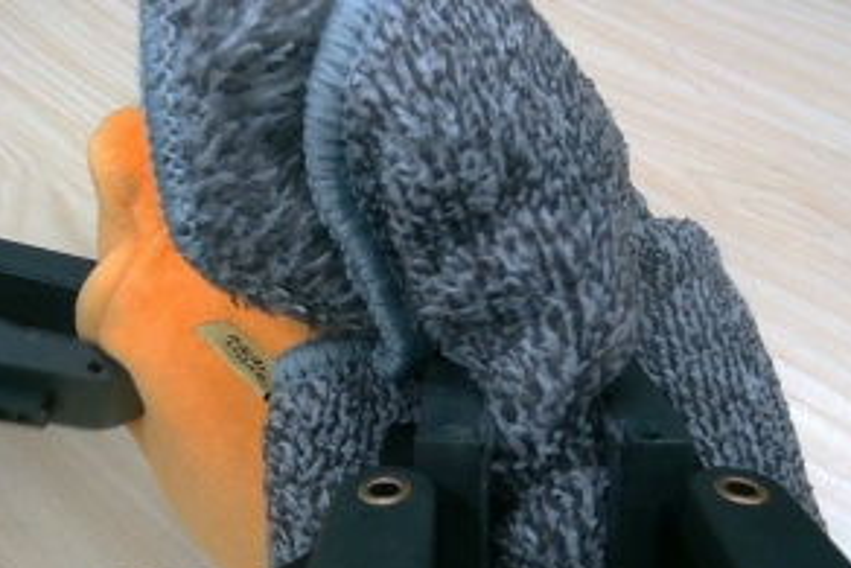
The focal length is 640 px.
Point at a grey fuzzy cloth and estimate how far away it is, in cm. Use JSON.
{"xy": [389, 150], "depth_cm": 7.1}
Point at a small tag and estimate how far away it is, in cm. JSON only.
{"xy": [252, 362], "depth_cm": 12.4}
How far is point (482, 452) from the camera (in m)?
0.075
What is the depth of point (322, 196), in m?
0.076
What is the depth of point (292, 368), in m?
0.090
